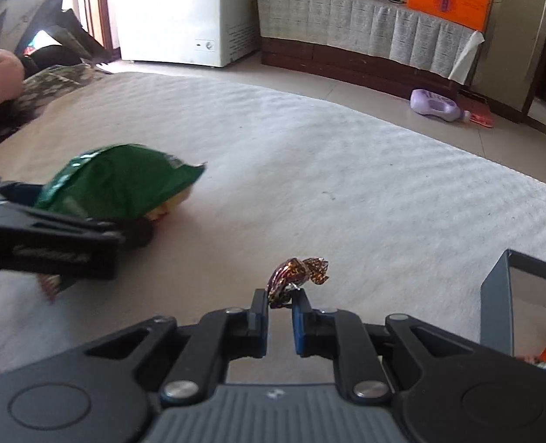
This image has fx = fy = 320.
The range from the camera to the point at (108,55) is 117.2 centimeters.
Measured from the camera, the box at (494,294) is 17.3 centimeters away.
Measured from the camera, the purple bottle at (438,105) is 140.6 centimeters away.
